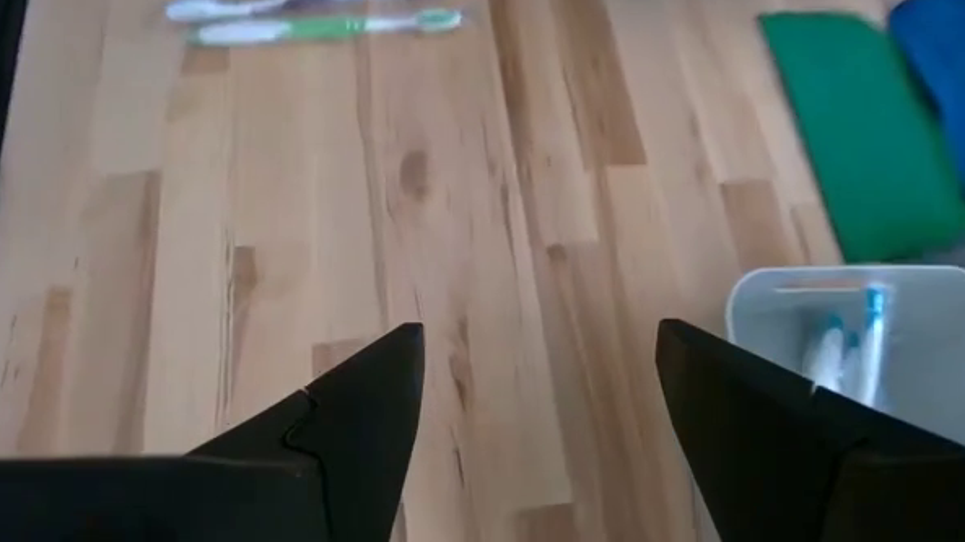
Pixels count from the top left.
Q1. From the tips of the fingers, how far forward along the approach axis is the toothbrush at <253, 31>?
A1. 29.2 centimetres

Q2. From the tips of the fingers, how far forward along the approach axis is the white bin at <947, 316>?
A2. 14.0 centimetres

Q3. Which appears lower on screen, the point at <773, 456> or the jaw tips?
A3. the point at <773, 456>

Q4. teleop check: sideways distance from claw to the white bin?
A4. 21.7 centimetres right

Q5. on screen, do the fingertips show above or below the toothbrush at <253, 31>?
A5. below

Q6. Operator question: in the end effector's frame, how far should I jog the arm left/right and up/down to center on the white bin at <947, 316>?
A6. 21.7 centimetres right, 7.0 centimetres down

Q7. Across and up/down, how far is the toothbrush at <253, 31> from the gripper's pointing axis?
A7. 18.1 centimetres left, 6.9 centimetres up

